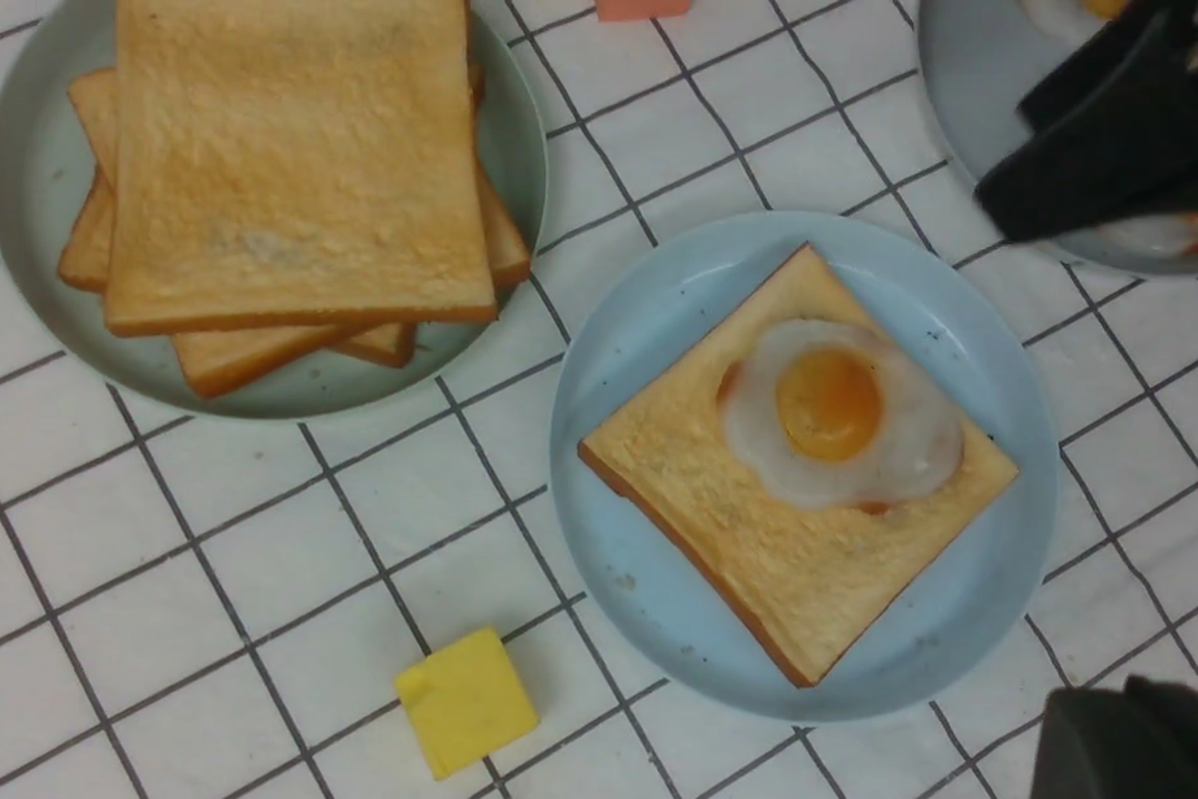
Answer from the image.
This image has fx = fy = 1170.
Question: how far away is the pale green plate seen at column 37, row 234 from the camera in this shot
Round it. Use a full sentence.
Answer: Looking through the camera, the pale green plate seen at column 37, row 234 is about 41 cm away.

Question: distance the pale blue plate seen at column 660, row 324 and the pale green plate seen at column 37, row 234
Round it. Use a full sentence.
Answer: The distance from the pale blue plate seen at column 660, row 324 to the pale green plate seen at column 37, row 234 is 22 cm.

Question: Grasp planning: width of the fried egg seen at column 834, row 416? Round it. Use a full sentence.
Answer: The true width of the fried egg seen at column 834, row 416 is 8 cm.

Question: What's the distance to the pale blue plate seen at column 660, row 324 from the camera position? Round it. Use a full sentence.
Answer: Relative to the camera, the pale blue plate seen at column 660, row 324 sits at a depth of 44 cm.

